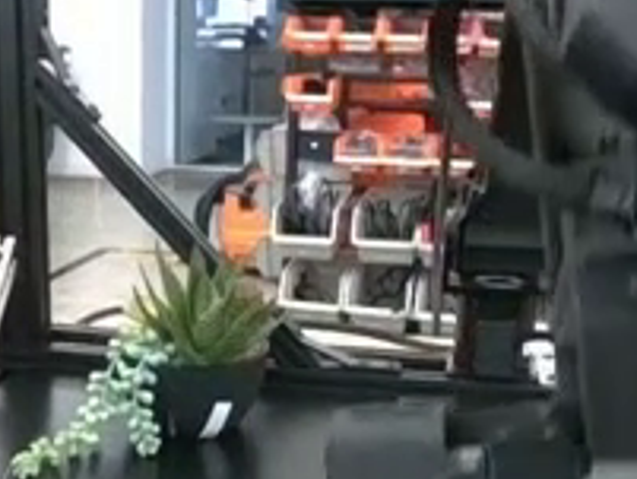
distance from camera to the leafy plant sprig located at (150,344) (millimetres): 635
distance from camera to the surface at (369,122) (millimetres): 2572
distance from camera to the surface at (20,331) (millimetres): 787
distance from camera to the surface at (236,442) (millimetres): 654
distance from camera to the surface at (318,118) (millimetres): 2588
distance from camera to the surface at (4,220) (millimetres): 775
